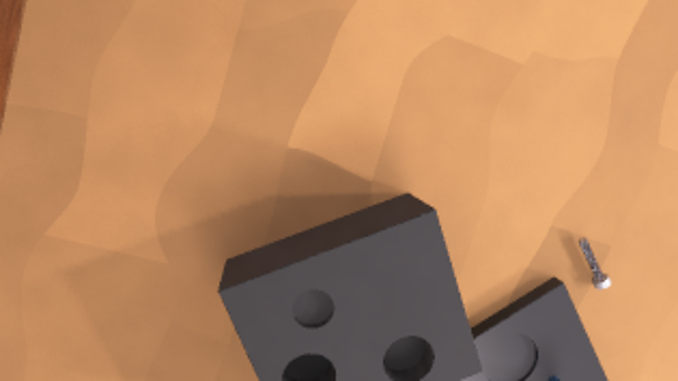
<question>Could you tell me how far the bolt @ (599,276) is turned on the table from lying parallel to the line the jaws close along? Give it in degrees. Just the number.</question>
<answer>59</answer>
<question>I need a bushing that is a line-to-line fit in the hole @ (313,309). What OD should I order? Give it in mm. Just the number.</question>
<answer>18</answer>
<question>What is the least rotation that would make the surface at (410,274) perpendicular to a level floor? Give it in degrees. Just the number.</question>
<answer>90</answer>
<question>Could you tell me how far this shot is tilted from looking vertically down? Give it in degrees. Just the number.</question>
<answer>12</answer>
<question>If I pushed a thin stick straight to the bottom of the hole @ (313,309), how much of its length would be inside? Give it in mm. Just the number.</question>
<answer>4</answer>
